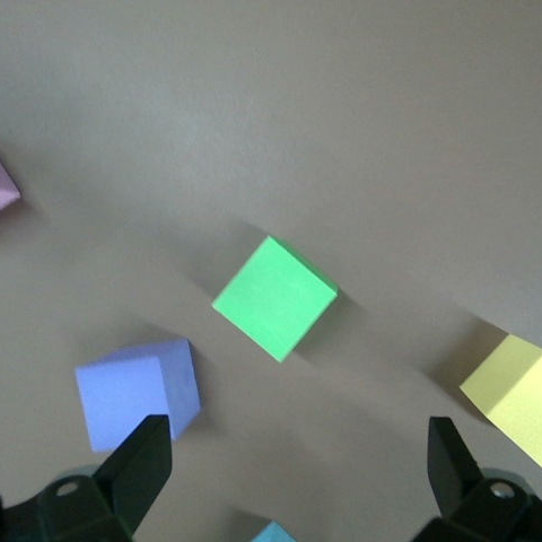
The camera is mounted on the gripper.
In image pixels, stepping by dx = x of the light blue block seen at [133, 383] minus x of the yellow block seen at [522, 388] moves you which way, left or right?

left

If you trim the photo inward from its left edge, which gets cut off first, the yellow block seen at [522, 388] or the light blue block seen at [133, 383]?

the light blue block

